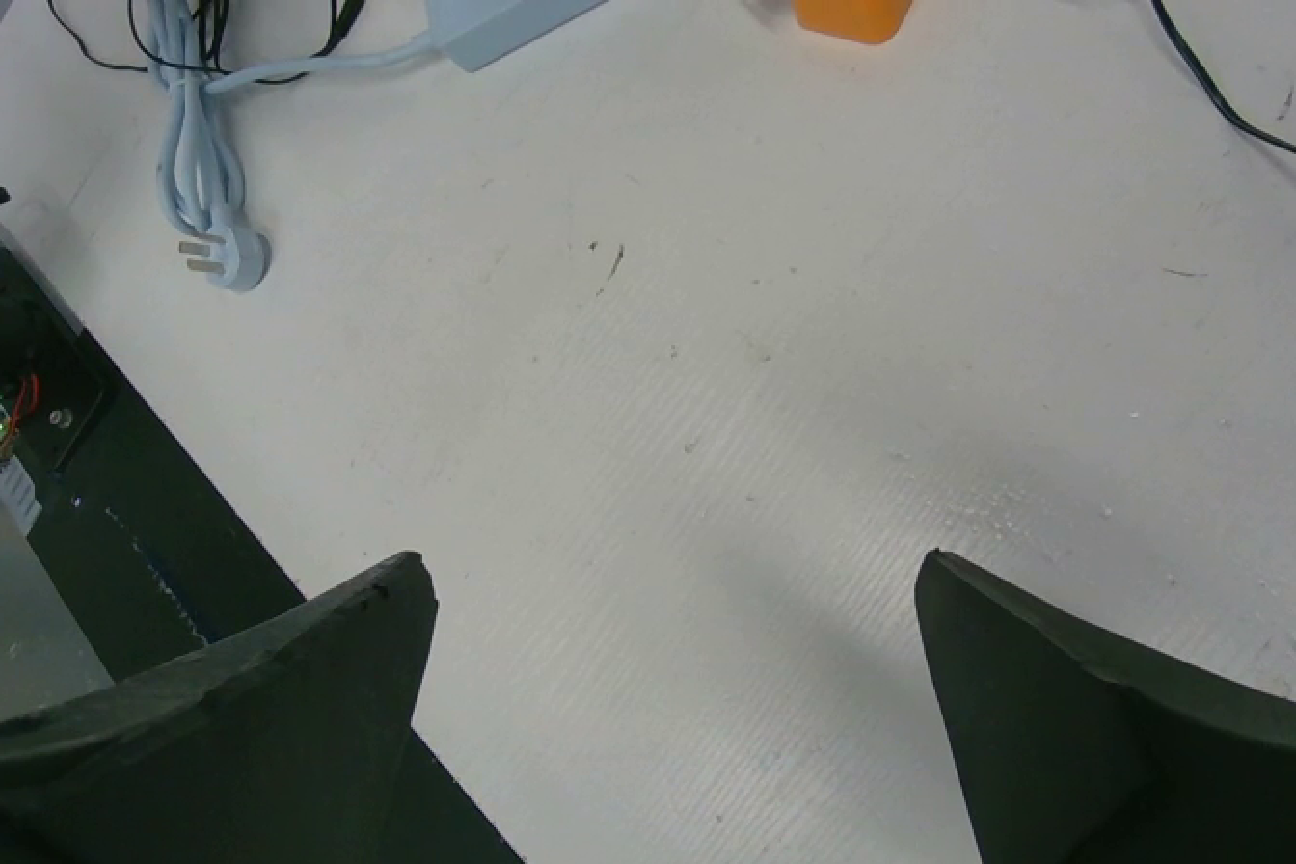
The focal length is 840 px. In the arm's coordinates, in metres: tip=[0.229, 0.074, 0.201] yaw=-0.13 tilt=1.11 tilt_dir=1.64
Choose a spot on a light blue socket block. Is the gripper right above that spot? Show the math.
Light blue socket block: at (486, 43)
Where the gripper would land: (864, 600)
Gap right in the image ≈ -0.175 m
Gap up in the image ≈ 0.281 m
Image right, in the arm's axes = (cos(yaw), sin(yaw)) = (cos(-0.13), sin(-0.13)) = (0.992, -0.130)
Image up, in the arm's axes = (-sin(yaw), cos(yaw)) = (0.130, 0.992)
Move = gap right · image right + gap up · image up = -0.175 · (0.992, -0.130) + 0.281 · (0.130, 0.992) = (-0.137, 0.302) m
Target = tip + move = (0.229, 0.074) + (-0.137, 0.302) = (0.092, 0.376) m
Distance to move = √((-0.137)² + 0.302²) = 0.332 m
Lined up (within 0.02 m)? 0.332 ≥ 0.02, so no
